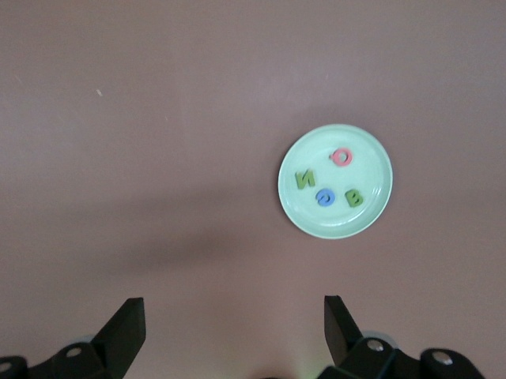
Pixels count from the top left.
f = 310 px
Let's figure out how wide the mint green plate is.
7.7 in.
